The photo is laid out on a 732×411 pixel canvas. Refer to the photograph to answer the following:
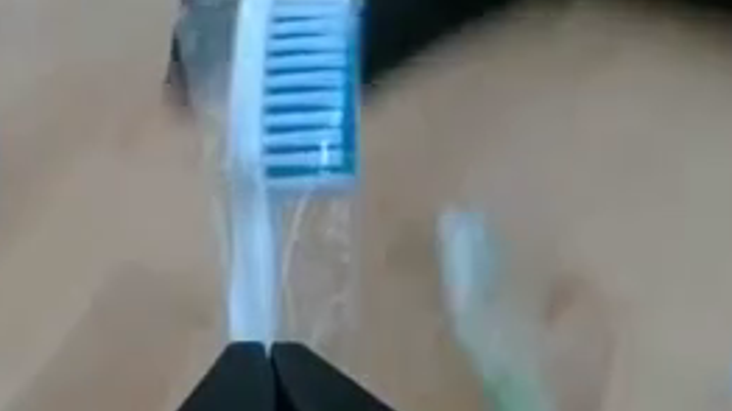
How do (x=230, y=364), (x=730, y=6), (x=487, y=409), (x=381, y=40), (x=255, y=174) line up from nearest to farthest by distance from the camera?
1. (x=230, y=364)
2. (x=255, y=174)
3. (x=381, y=40)
4. (x=487, y=409)
5. (x=730, y=6)

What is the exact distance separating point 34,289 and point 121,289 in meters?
0.034

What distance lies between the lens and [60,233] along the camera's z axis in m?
0.357

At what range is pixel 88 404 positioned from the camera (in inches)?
12.10

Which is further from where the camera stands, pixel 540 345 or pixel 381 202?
pixel 381 202

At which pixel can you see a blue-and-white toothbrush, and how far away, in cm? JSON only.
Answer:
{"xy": [289, 124], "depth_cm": 12.7}

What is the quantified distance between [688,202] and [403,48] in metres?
0.254

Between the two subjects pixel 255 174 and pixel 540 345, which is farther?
pixel 540 345

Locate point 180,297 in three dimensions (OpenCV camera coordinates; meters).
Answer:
(-0.072, 0.036, 0.344)

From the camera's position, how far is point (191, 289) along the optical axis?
348mm

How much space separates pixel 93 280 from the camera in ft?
1.125

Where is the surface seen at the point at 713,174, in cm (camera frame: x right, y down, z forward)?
(14.7, -1.3, 43.3)

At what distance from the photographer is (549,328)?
1.189 feet

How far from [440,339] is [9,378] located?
16.0 cm

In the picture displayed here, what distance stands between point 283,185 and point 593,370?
252 millimetres

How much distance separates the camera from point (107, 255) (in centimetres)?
35.3

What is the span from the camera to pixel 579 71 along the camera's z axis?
473 millimetres

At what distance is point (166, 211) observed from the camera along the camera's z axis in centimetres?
37.4
